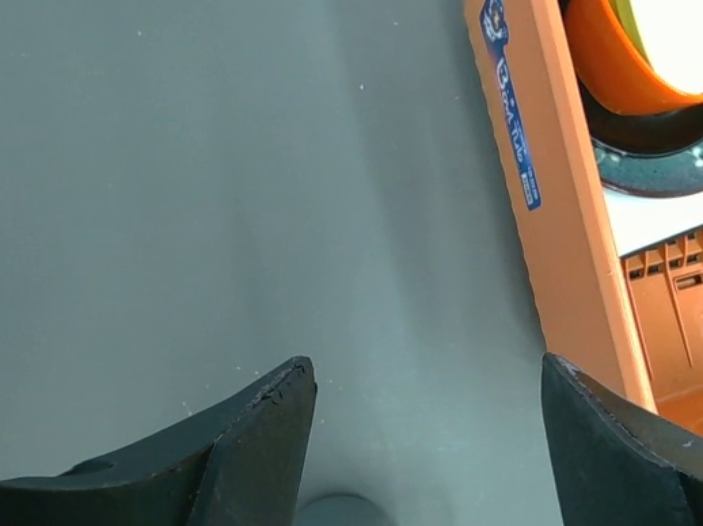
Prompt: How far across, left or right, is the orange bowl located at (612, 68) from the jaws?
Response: Right 0.101 metres

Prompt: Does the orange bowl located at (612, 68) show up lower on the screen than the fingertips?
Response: No

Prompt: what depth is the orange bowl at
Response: 0.288 metres

